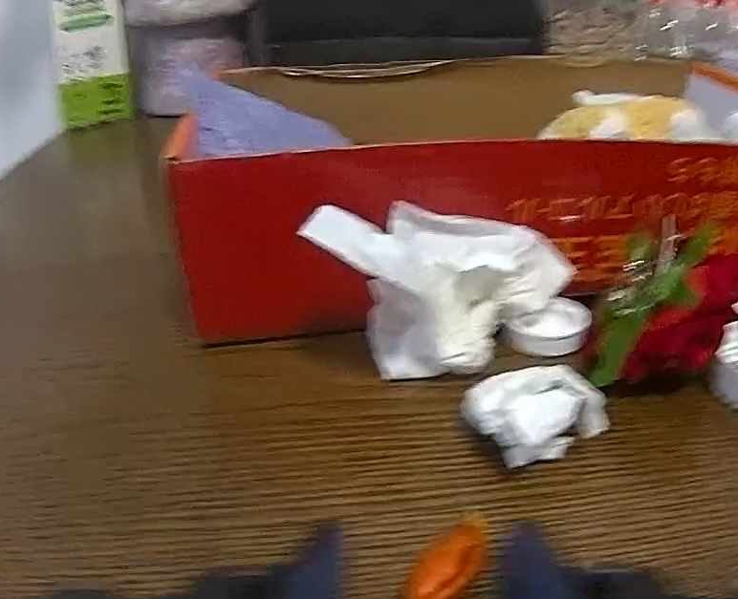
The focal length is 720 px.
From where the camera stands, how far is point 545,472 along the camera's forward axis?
196mm

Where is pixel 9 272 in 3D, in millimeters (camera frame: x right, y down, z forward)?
(-197, -18, 355)

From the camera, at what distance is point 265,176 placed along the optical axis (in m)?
0.24

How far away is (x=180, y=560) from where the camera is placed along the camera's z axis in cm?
17.2

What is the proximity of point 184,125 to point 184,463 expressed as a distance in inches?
5.45

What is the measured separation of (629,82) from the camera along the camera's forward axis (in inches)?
18.32

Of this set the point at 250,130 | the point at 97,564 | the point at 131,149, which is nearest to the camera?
the point at 97,564

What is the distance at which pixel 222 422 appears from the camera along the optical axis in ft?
0.74

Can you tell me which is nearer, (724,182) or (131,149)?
(724,182)

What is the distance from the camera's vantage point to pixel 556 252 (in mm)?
258

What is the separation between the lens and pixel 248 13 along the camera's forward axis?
2.192 feet

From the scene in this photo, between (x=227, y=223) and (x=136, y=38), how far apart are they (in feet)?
1.72

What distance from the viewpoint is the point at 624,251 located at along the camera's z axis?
265 millimetres

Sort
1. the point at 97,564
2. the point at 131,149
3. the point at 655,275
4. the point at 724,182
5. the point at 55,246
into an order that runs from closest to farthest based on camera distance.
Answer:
the point at 97,564, the point at 655,275, the point at 724,182, the point at 55,246, the point at 131,149

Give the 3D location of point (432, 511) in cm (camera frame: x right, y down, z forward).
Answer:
(1.7, 5.7, 18.5)

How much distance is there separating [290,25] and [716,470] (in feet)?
1.92

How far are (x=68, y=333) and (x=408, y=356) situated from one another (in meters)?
0.15

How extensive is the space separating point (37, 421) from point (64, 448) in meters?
0.02

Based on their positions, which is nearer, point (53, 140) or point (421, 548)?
point (421, 548)

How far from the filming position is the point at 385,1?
642 mm

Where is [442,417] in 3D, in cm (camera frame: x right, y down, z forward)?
(2.3, 3.7, 22.3)

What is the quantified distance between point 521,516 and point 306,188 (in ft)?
0.42

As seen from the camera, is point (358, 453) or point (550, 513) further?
point (358, 453)
